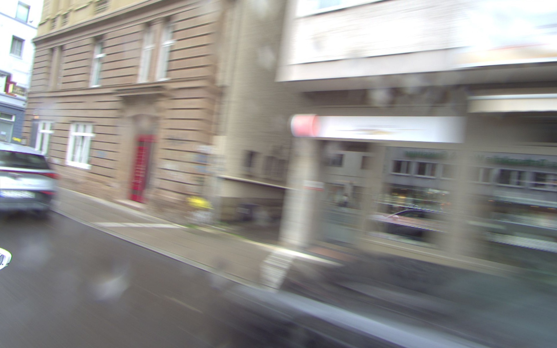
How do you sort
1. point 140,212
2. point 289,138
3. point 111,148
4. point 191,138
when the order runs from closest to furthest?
1. point 191,138
2. point 140,212
3. point 111,148
4. point 289,138

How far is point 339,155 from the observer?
805cm

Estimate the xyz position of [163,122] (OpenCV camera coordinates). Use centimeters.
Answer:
(-347, -171, 855)

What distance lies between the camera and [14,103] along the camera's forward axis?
2589cm

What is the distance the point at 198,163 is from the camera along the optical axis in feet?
26.3

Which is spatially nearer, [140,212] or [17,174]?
[17,174]

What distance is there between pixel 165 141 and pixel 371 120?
5960 millimetres

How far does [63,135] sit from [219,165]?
27.7 ft

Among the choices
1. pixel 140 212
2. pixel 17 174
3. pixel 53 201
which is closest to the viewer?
pixel 17 174

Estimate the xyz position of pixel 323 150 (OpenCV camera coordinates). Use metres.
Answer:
(1.07, -0.75, 7.00)

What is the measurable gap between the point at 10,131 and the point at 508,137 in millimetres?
36001

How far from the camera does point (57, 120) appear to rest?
1259 cm

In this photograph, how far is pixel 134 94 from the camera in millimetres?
9000

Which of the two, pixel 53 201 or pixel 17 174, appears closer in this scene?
pixel 17 174

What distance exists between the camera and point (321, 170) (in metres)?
6.99

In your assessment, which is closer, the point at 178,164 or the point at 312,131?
the point at 312,131

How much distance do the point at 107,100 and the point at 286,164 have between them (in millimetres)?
7183

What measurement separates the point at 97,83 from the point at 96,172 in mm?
3802

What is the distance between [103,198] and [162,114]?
390cm

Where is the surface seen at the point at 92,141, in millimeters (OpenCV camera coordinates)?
(-7089, -1476, 10849)

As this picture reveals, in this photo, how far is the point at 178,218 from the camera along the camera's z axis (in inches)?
309

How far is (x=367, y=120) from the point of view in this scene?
5943 millimetres

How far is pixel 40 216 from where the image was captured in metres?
6.41
